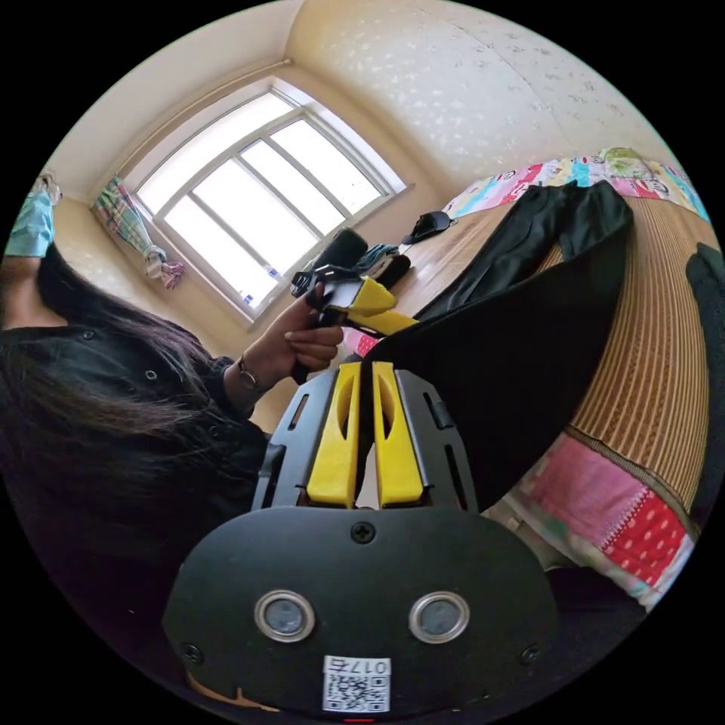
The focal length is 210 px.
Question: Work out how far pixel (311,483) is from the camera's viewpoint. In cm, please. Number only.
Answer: 6.2

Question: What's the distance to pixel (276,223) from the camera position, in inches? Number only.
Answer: 58.5

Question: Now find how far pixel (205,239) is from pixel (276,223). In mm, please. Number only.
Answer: 642

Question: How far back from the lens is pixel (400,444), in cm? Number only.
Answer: 7.4

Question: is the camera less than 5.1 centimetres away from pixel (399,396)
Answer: no

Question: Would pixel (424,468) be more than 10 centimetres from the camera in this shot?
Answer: no

